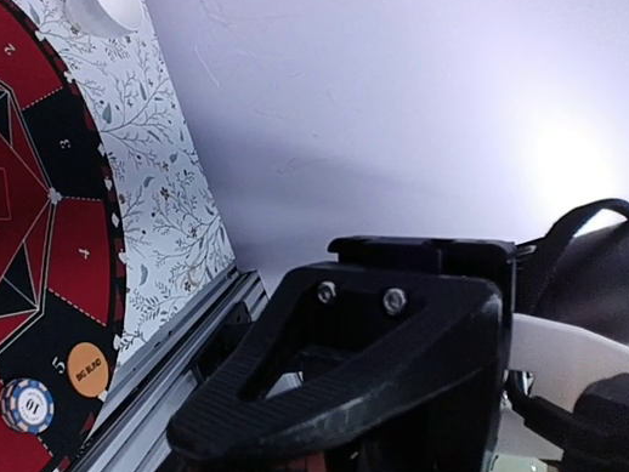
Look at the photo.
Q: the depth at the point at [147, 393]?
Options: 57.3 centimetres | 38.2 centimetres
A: 38.2 centimetres
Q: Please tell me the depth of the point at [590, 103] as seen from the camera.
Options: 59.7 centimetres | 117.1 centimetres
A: 59.7 centimetres
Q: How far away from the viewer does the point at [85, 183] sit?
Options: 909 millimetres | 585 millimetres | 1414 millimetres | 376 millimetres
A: 376 millimetres
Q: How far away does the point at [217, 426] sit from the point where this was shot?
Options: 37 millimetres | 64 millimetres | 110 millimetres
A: 64 millimetres
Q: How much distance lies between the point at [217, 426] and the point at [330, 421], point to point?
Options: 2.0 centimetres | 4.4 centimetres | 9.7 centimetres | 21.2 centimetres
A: 2.0 centimetres
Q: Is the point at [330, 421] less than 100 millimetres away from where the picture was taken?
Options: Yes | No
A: Yes
